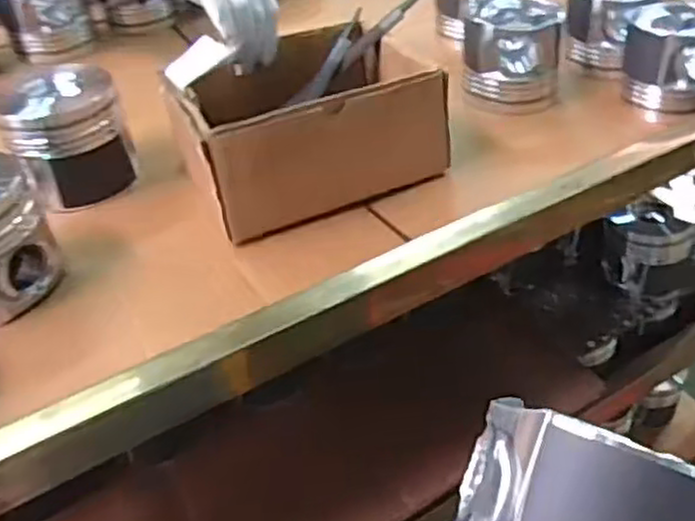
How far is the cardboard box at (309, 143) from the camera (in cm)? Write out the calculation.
Endpoints: (180, 152), (448, 76)
Physical size ≈ 23.7 cm
Size in pixels = √((448 - 180)² + (152 - 76)²) = 279 px
Focal length ≈ 750 px
Distance = focal length · physical size / size in pixels = 750 · 23.7 / 279 = 63.7 cm
